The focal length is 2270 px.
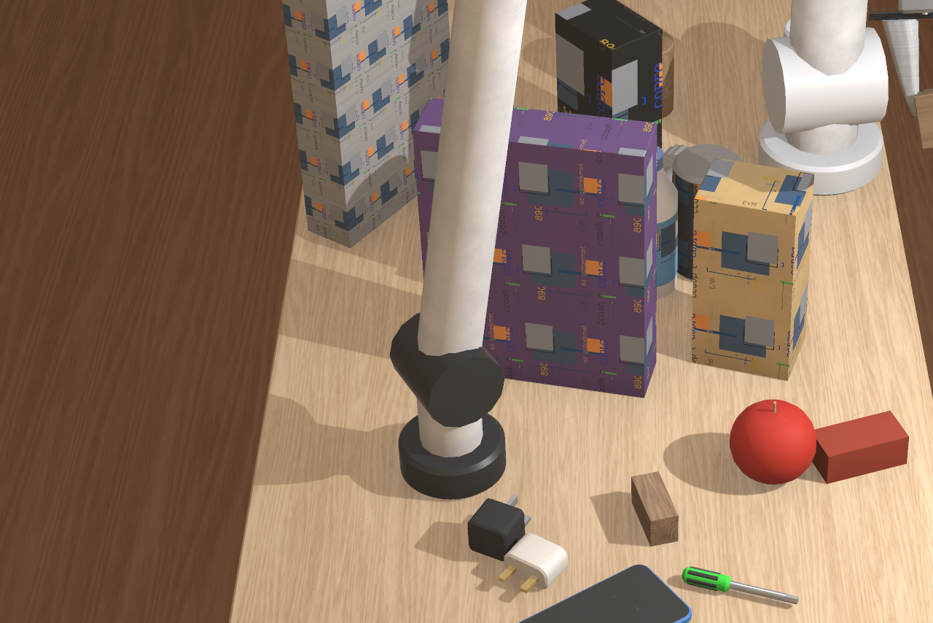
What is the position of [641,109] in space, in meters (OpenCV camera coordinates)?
(0.178, -0.206, 2.312)

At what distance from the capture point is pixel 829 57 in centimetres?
222.9

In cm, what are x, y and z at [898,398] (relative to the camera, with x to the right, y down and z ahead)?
(38.9, 7.9, 204.9)

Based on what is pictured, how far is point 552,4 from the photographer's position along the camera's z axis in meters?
2.632

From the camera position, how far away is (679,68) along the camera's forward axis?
2.509 m

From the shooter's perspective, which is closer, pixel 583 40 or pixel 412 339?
pixel 412 339

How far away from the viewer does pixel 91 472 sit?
10.465 ft

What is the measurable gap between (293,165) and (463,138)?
2013mm

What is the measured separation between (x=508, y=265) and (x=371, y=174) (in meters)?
0.290

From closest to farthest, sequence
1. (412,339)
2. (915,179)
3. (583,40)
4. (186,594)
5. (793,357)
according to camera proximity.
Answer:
(412,339), (793,357), (583,40), (186,594), (915,179)

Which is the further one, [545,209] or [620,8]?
[620,8]

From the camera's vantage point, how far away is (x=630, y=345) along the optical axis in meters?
2.033

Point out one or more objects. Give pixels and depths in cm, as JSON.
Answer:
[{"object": "block", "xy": [654, 508], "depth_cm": 190.7}]

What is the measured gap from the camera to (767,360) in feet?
6.790

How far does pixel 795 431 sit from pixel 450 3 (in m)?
0.903

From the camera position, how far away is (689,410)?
2051 mm

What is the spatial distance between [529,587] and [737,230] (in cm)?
37.4

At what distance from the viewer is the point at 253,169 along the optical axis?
377.1 cm
